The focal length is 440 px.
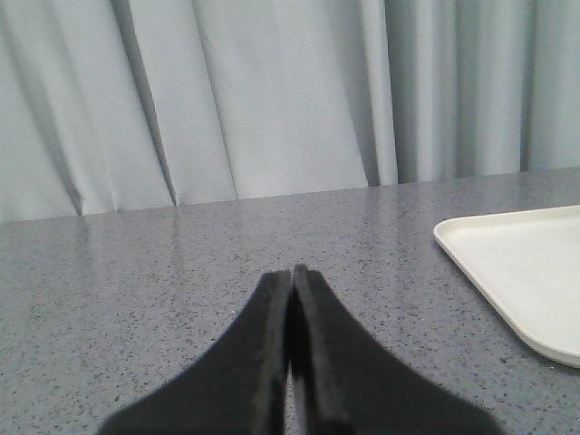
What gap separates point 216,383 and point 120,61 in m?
0.60

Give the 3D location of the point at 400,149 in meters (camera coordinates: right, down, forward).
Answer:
(0.162, -0.071, 0.660)

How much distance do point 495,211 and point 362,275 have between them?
0.20 metres

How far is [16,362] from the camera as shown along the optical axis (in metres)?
0.31

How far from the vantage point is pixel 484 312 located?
30.4 cm

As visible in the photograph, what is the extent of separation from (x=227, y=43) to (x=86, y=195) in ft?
0.98

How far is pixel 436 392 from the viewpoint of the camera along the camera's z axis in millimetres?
65

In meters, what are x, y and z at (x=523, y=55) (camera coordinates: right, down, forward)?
(0.315, -0.192, 0.607)

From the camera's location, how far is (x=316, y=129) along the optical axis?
61.6 centimetres

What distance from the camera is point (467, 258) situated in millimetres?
379

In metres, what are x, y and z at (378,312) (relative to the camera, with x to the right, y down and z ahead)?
(0.063, 0.082, 0.318)

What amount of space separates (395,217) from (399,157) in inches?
7.37

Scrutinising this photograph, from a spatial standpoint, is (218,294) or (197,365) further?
(218,294)

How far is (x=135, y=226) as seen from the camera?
1.878ft

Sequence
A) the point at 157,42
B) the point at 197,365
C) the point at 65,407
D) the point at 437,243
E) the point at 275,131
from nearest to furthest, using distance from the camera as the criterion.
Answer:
the point at 197,365, the point at 65,407, the point at 437,243, the point at 157,42, the point at 275,131

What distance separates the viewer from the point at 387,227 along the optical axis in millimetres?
480

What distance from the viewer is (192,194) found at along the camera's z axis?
0.64 metres

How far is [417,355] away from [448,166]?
0.46 meters

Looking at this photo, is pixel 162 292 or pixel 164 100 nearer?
pixel 162 292

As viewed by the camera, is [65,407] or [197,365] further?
[65,407]

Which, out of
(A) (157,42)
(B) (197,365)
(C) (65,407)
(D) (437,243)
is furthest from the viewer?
(A) (157,42)

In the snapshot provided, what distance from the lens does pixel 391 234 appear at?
18.03 inches

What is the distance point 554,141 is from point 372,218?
337 millimetres
